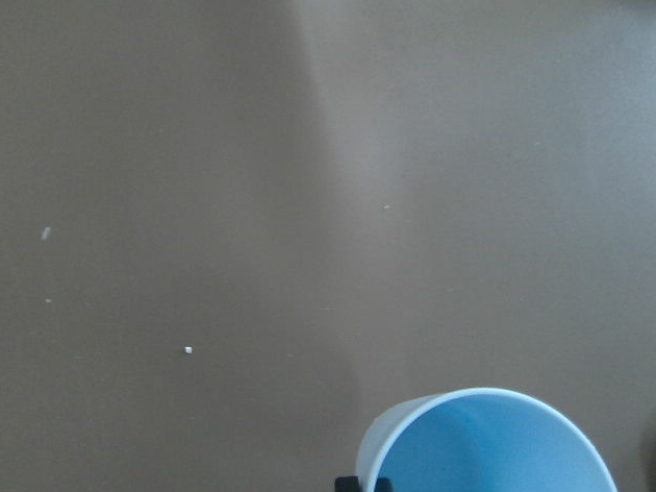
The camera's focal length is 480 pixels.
<question>Pixel 313,445 is how far from the camera in cm?</question>
<answer>27.6</answer>
<question>Along the viewing direction, how far away is pixel 129,163 in cm?</question>
<answer>29.2</answer>
<question>What is the distance between the camera and pixel 538,60 in cm?</question>
<answer>37.4</answer>
